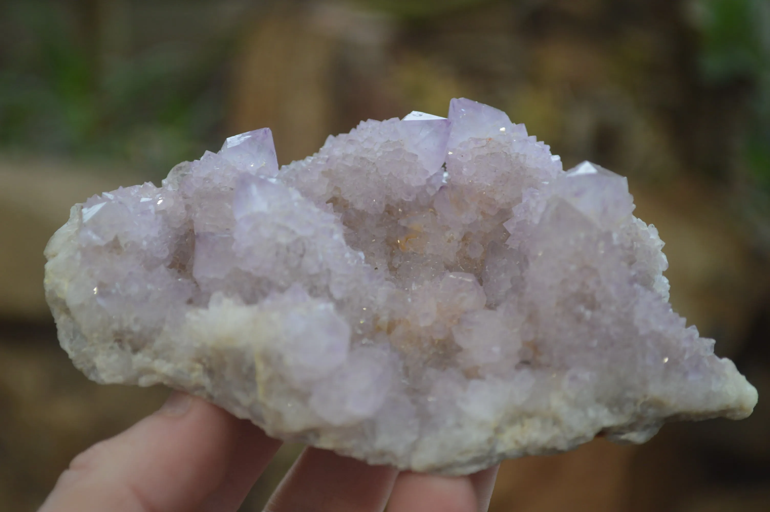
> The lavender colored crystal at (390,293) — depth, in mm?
It's about 164 millimeters away.
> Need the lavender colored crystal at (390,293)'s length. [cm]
It measures roughly 11.2 centimeters.
